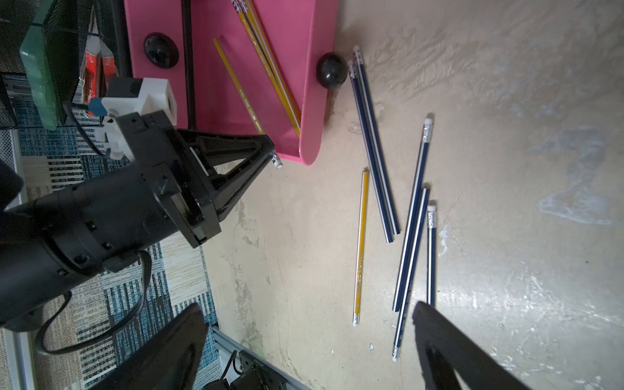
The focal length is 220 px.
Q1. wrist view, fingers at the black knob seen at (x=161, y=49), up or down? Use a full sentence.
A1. In the wrist camera frame, the gripper points at the black knob seen at (x=161, y=49) by going up.

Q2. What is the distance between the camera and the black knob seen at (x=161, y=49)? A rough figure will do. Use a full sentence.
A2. From the lens, the black knob seen at (x=161, y=49) is about 22 centimeters away.

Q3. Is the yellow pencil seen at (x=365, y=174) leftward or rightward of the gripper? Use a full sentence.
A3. Relative to the end effector, the yellow pencil seen at (x=365, y=174) falls on the right.

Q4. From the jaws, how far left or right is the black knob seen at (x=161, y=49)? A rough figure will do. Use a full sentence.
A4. The left/right displacement of the black knob seen at (x=161, y=49) relative to the tool tip is 15 centimeters to the left.

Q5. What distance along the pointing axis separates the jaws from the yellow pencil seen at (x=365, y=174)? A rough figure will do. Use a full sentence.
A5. For the fingertips to be even with the yellow pencil seen at (x=365, y=174), the arm must advance 17 centimeters.

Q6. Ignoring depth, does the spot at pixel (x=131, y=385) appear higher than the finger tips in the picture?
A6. No.

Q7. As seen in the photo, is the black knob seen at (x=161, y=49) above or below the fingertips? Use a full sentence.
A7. In the photo, the black knob seen at (x=161, y=49) is above the fingertips.

